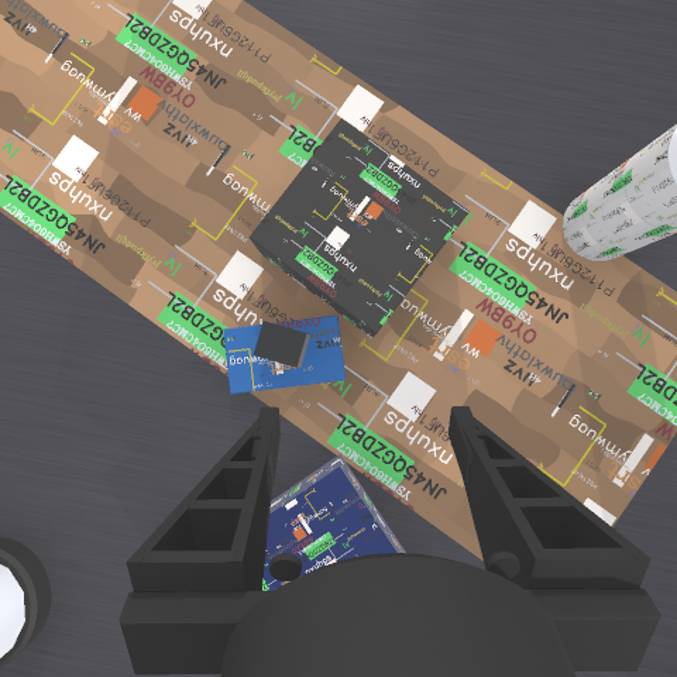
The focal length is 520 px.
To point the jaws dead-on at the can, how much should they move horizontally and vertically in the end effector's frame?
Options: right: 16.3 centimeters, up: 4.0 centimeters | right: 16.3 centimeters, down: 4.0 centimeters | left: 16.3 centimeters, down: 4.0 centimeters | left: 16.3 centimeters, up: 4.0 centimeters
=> right: 16.3 centimeters, up: 4.0 centimeters
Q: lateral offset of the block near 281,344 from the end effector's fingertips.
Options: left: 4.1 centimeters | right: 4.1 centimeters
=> left: 4.1 centimeters
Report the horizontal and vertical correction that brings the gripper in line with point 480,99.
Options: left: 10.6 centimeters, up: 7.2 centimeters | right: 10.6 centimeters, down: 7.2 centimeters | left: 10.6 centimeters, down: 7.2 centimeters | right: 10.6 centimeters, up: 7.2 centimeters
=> right: 10.6 centimeters, up: 7.2 centimeters
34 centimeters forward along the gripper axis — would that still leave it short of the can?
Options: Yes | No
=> No
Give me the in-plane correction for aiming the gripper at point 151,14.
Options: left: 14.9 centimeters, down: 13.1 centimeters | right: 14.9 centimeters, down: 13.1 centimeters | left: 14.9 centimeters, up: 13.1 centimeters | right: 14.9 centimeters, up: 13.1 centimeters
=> left: 14.9 centimeters, up: 13.1 centimeters
